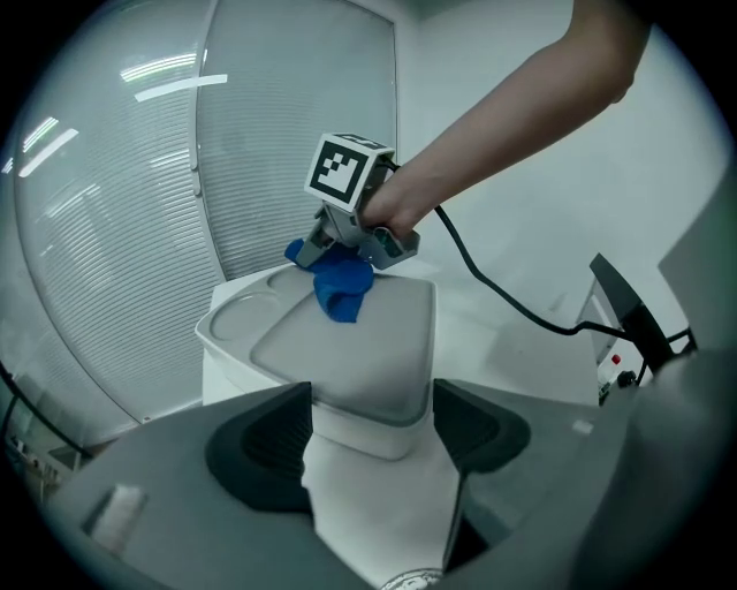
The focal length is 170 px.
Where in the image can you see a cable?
[524,311]

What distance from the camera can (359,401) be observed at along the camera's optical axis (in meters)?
0.093

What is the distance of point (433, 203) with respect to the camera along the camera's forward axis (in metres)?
0.171

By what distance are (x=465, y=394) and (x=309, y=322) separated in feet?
0.369

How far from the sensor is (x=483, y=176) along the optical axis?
138 mm

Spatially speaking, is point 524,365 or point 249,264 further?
point 249,264

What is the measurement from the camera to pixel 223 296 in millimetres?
390

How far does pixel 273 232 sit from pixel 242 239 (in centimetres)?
14.6

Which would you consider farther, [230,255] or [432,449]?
[230,255]

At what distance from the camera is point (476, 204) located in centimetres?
53.7

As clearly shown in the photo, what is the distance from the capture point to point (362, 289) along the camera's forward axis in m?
0.202

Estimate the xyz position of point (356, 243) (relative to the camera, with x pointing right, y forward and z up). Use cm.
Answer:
(-1.6, 20.5, 6.1)

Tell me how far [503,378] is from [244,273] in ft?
3.194

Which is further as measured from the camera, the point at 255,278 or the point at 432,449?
the point at 255,278

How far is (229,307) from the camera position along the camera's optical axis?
137 mm

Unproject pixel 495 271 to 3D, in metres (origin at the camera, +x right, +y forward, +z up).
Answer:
(0.441, 0.530, 0.080)

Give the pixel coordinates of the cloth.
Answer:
(342, 287)

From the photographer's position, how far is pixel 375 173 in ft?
0.544

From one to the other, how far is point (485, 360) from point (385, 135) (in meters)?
1.158
